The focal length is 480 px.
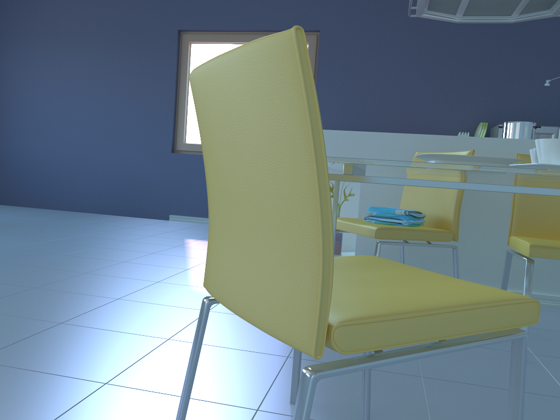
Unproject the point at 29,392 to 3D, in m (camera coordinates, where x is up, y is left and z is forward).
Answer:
(-0.42, 0.58, 1.13)

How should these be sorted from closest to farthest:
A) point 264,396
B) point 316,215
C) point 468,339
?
point 316,215
point 468,339
point 264,396

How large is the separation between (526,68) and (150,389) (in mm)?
4349

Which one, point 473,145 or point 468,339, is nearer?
point 468,339

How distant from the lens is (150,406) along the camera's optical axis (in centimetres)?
110

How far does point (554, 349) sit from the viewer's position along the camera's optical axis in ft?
5.62

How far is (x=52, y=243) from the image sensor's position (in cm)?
319

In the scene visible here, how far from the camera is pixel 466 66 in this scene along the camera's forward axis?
14.5 ft

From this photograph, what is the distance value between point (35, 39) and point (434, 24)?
13.8 ft

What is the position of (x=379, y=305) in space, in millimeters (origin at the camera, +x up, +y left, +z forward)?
(-127, -132, 645)

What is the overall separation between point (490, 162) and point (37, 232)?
11.3 feet

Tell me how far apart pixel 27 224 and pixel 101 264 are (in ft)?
6.02

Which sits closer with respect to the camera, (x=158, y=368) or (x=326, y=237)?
(x=326, y=237)

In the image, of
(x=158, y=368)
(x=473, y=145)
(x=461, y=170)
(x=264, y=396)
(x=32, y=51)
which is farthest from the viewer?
(x=32, y=51)

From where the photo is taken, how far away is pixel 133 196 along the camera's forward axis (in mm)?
5195

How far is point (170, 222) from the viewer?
4926 millimetres

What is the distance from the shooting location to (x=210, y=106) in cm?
71

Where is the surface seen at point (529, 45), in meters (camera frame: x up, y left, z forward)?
(1.46, -2.21, 4.29)

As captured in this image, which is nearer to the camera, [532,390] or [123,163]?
[532,390]

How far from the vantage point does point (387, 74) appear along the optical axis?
15.0 feet

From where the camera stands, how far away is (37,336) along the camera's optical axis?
149 cm

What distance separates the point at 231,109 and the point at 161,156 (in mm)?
4624

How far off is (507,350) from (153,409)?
121cm
